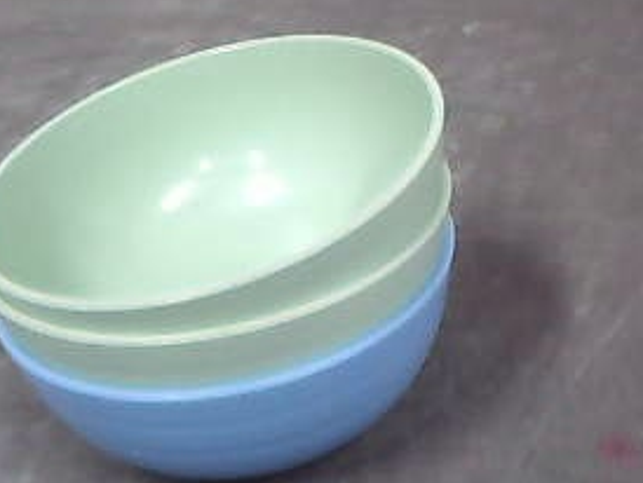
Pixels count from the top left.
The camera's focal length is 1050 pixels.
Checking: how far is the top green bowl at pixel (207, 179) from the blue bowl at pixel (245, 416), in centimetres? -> 13.7
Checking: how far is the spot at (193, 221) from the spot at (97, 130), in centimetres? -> 5.2
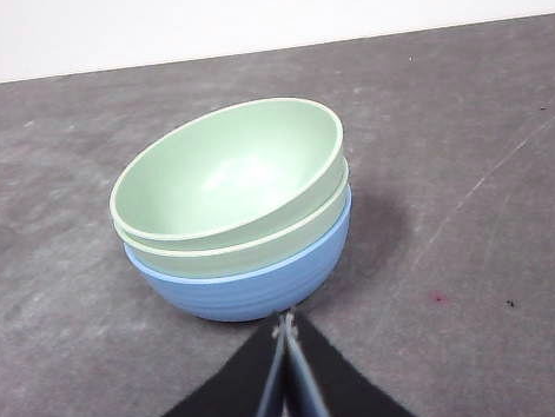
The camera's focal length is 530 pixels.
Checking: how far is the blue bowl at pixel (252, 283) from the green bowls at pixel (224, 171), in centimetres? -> 13.7
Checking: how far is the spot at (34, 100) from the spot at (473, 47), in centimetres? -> 60.6
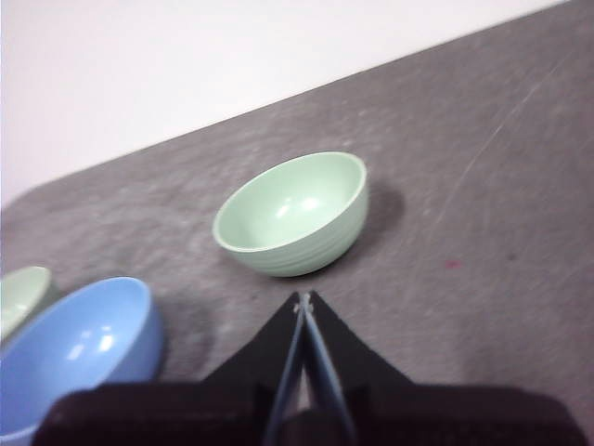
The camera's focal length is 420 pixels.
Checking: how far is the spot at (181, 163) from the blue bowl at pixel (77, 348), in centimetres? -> 42.0
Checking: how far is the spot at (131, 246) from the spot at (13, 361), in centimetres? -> 21.1
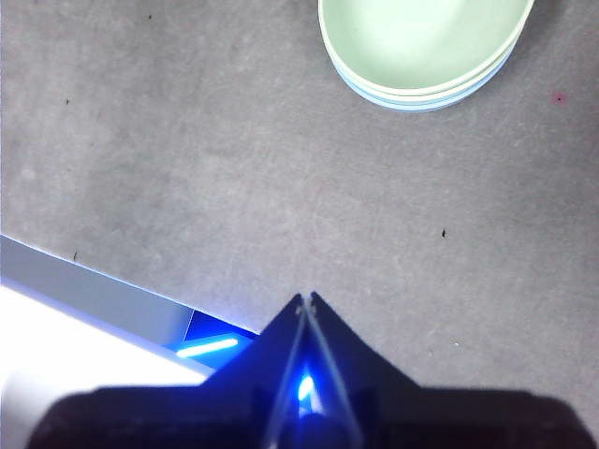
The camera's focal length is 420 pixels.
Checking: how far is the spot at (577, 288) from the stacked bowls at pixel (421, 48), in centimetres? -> 22.2
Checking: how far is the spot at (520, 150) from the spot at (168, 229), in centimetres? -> 30.9
